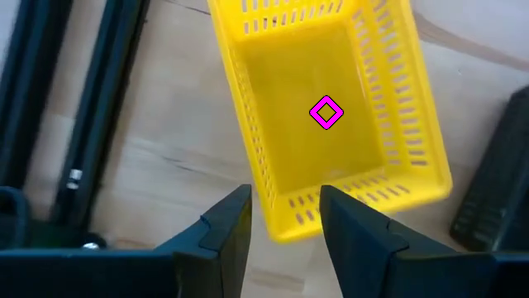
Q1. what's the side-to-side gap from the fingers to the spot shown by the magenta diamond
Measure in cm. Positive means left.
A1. -3.7

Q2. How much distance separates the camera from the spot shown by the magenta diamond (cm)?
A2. 21.1

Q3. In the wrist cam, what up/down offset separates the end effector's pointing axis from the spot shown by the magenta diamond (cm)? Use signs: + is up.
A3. 1.2

